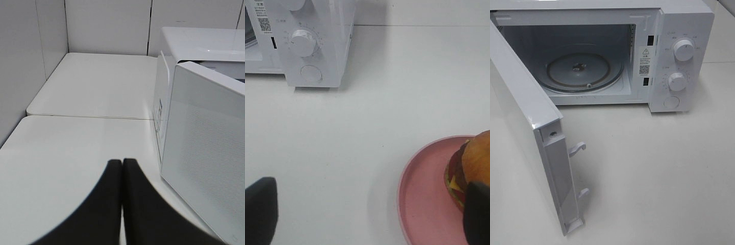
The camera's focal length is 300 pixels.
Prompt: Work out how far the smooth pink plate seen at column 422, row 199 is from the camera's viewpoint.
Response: approx. 37.0 cm

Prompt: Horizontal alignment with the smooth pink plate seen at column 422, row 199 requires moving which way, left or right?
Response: right

